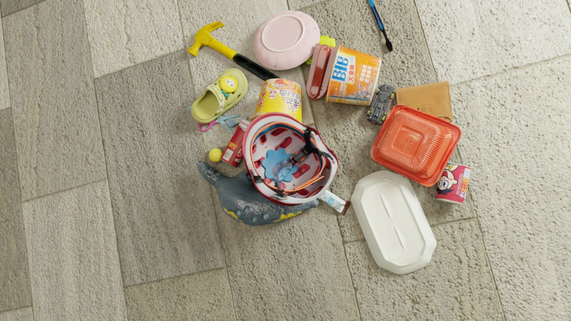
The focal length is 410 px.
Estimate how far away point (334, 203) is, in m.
1.064
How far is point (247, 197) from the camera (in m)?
1.055
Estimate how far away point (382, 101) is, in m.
1.051
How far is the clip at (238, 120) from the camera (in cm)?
116.6
